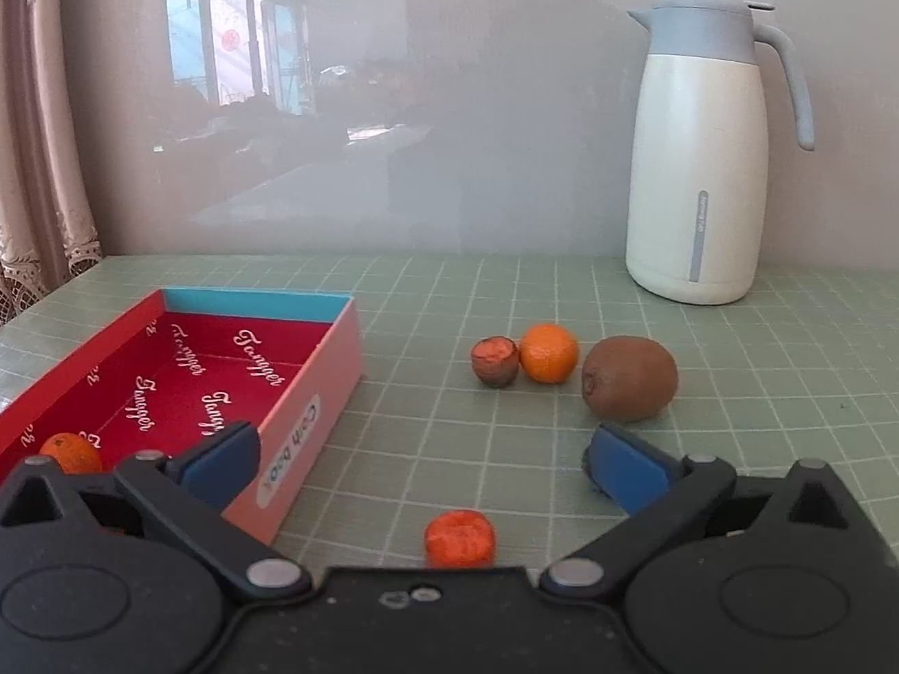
Which piece, right or left, would the small orange fruit at pixel [459, 538] land in if the picture were sliced top to bottom at a point between the brown kiwi at pixel [629, 379] and the small orange fruit at pixel [459, 538]?
Left.
To hold on to the part of the red box at pixel [219, 382] with a single half-width crop, which side should I cut away, right or left?
Right.
Ignoring the half of the frame that the part of the red box at pixel [219, 382] is missing from, which half remains to look at, left or right?
Left.
Viewed from the camera, which direction does the white thermos jug at pixel [702, 148] move if it trades places with the small orange fruit at pixel [459, 538]: left or right?
Left.
If the items were numbered upward starting from the bottom of the picture, which of the white thermos jug at pixel [702, 148] or the brown kiwi at pixel [629, 379] gets the larger number?
The white thermos jug.
